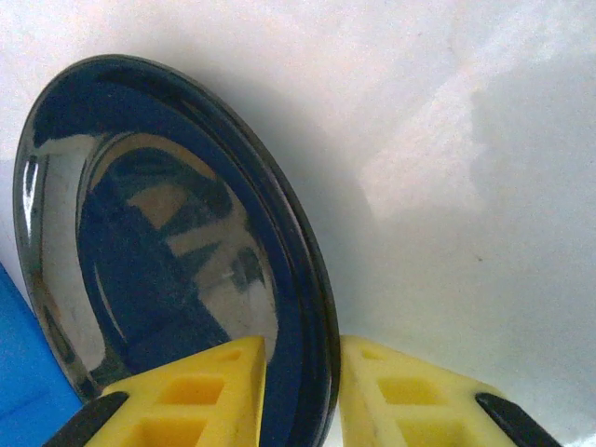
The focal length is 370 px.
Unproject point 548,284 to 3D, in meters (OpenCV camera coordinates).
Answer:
(0.052, 0.013, 0.075)

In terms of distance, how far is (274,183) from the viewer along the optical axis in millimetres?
84

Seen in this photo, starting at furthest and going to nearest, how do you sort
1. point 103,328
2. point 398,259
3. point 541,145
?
point 103,328 > point 398,259 > point 541,145

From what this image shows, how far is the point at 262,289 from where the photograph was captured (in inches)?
4.01

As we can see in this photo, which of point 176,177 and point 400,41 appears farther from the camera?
point 176,177

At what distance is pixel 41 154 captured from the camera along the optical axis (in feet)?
0.469

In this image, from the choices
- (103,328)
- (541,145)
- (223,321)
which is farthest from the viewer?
(103,328)

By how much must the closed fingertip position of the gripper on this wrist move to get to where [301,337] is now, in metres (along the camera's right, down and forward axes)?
(0.000, -0.004, -0.001)

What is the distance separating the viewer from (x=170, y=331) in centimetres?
13.0

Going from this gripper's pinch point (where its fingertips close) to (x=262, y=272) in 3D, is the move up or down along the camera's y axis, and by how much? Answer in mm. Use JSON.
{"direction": "up", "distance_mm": 20}

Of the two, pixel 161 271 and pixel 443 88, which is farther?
pixel 161 271

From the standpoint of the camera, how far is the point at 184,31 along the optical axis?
0.358 ft

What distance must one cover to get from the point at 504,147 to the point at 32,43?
18.1 cm

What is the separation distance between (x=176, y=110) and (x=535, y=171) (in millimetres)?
86

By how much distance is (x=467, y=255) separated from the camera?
8.2cm

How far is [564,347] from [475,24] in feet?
0.226

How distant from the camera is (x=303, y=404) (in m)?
0.098

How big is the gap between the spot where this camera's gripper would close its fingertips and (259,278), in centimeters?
2.3

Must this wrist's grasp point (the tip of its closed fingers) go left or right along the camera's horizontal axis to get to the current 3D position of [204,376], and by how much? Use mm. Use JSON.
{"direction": "left", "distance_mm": 19}

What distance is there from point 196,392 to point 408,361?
0.142ft

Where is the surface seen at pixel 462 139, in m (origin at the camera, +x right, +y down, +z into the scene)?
(0.035, -0.018, 0.077)

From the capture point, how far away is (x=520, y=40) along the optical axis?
6.9cm

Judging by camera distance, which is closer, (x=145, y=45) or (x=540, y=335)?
(x=540, y=335)

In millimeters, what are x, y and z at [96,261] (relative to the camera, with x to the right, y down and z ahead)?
(-81, 15, 148)

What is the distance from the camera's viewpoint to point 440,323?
0.291 feet

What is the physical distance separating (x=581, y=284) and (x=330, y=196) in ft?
0.187
